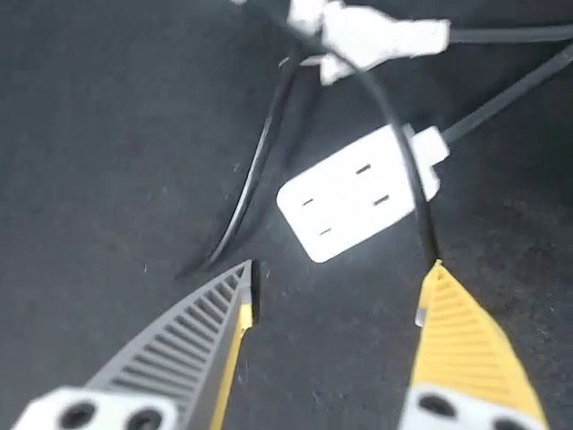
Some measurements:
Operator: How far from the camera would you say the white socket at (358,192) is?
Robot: Around 0.139m
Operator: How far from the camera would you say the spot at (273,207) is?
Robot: Around 0.169m
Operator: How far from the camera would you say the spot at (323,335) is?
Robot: Around 0.180m
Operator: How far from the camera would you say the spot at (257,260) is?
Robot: Around 0.179m
